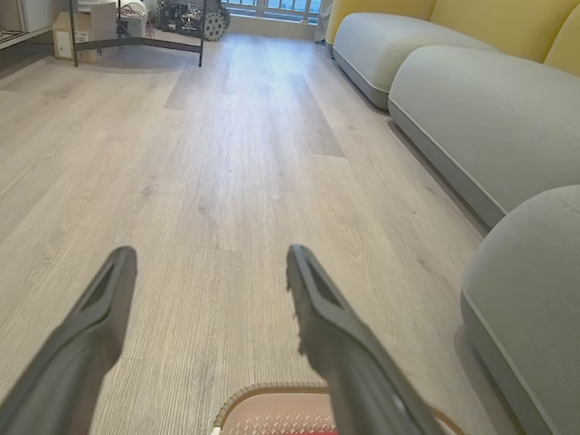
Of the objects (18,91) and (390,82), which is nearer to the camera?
(18,91)

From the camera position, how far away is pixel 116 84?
5.656 ft

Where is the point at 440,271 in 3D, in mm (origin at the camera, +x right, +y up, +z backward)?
(354, -130, -982)

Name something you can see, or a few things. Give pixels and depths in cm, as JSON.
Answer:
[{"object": "basket", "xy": [264, 410], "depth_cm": 46.3}]

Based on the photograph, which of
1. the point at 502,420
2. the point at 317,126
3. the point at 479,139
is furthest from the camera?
the point at 317,126

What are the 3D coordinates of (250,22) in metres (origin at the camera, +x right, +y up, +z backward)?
(-0.360, 1.803, -3.428)

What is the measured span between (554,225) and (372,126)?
1.264m

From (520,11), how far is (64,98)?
2.107 m

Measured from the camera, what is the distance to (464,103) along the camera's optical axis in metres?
1.272

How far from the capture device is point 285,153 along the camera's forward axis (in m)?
1.396

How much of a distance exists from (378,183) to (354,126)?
528 millimetres

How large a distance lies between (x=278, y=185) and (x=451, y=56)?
0.862 m

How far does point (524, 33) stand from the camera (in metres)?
1.850

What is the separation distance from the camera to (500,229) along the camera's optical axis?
692 mm

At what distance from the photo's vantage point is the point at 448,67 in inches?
56.31

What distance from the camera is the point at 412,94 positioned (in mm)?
1595

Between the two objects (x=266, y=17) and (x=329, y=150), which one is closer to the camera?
(x=329, y=150)

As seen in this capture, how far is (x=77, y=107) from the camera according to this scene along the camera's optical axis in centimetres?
142.3
